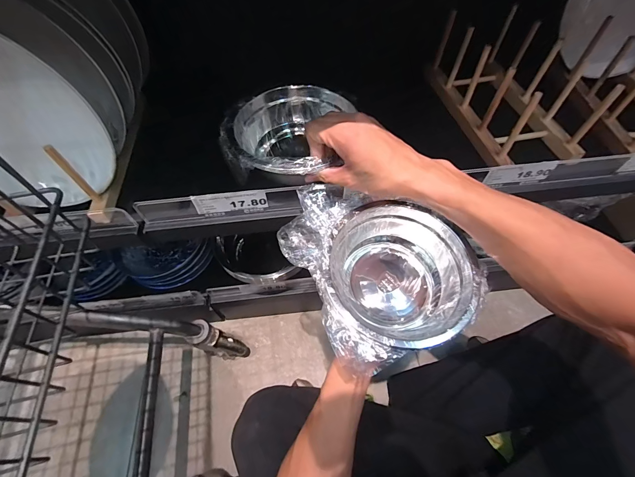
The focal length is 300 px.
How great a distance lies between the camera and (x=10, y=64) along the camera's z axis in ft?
1.002

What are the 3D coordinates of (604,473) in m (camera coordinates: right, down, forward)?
(0.384, 0.314, 0.408)

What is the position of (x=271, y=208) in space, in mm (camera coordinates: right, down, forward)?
(-62, -40, 412)

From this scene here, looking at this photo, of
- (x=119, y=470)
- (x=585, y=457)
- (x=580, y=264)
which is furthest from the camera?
(x=119, y=470)

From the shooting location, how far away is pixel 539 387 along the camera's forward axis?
0.486 metres

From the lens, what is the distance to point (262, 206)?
401mm

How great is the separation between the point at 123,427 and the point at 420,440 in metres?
0.578

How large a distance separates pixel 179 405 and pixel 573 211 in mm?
911

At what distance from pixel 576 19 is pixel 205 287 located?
775 millimetres

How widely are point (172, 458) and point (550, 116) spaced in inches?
35.07

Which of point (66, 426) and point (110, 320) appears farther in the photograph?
point (66, 426)

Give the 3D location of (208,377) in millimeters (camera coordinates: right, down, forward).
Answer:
(-238, 304, 666)

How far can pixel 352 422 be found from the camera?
0.380 meters

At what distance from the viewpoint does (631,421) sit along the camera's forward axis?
396mm

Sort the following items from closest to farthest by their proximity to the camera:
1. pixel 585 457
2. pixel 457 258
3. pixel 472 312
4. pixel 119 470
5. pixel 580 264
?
pixel 580 264, pixel 472 312, pixel 457 258, pixel 585 457, pixel 119 470

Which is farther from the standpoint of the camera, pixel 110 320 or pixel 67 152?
pixel 110 320

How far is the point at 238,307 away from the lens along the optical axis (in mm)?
751

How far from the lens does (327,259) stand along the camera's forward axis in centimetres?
35.5

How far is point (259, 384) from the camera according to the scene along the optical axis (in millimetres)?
656

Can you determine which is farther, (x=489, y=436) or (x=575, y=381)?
(x=489, y=436)

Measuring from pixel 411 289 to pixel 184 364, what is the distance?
54.9 cm

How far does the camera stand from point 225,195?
1.253ft

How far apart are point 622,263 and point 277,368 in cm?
60.4
